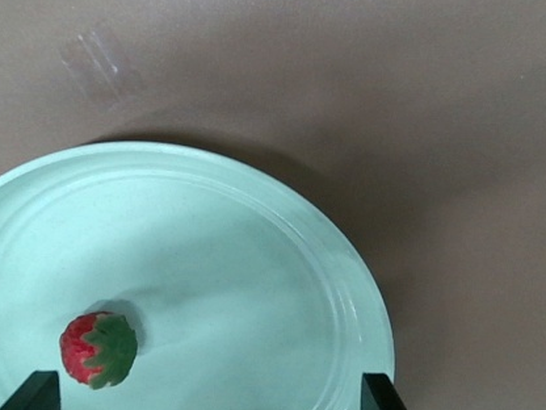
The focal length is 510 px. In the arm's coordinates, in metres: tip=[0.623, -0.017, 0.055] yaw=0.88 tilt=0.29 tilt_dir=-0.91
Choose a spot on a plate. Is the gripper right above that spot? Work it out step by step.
Plate: pixel (215, 239)
Where the gripper would land: (228, 290)
Gap right in the picture ≈ -0.005 m
Gap up in the picture ≈ 0.023 m
Picture right, in the arm's axes = (cos(yaw), sin(yaw)) = (cos(0.88), sin(0.88)) = (0.637, 0.771)
Picture up, in the arm's axes = (-sin(yaw), cos(yaw)) = (-0.771, 0.637)
Move = gap right × picture right + gap up × picture up = -0.005 × (0.637, 0.771) + 0.023 × (-0.771, 0.637) = (-0.021, 0.011) m
Goal = tip + move = (0.623, -0.017) + (-0.021, 0.011) = (0.602, -0.006) m
Length of the move = √((-0.021)² + 0.011²) = 0.024 m
Lined up (within 0.02 m)? 0.024 ≥ 0.02, so no
